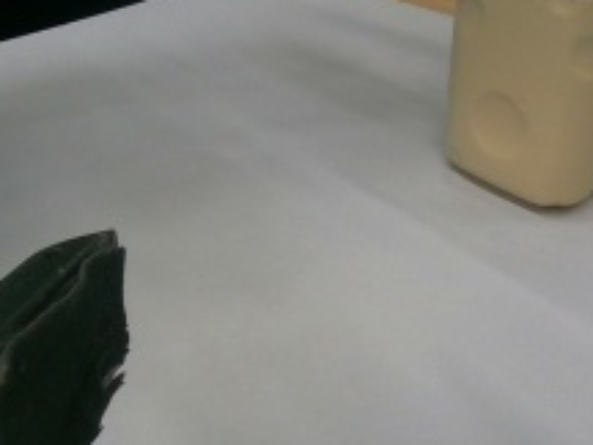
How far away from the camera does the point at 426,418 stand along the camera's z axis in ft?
0.688

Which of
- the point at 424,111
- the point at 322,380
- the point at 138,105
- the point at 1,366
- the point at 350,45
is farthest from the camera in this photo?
the point at 350,45

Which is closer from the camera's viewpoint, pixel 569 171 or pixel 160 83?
pixel 569 171

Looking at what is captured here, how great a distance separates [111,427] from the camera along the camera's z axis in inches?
8.62

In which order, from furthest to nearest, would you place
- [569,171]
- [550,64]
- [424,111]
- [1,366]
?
[424,111] > [569,171] > [550,64] > [1,366]

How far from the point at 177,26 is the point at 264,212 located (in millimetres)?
299

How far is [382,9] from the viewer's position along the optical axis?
0.537 m

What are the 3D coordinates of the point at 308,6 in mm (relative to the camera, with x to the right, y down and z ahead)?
(12, -200, 555)

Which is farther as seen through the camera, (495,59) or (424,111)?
(424,111)

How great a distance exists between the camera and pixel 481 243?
28.0 cm

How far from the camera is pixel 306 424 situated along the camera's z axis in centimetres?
21.2

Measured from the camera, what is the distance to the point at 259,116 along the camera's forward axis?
0.398 metres

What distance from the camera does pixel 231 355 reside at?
0.787 feet

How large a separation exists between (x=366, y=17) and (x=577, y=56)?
310mm

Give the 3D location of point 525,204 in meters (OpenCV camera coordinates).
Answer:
(0.117, -0.009, 0.301)

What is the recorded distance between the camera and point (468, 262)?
0.889ft

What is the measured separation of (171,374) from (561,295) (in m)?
0.165

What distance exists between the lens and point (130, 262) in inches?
11.47

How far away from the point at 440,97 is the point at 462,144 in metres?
0.101

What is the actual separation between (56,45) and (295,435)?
0.445 metres

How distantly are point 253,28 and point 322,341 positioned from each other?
1.178 ft

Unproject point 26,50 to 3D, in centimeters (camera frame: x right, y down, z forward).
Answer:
(-23.5, -14.9, 52.6)
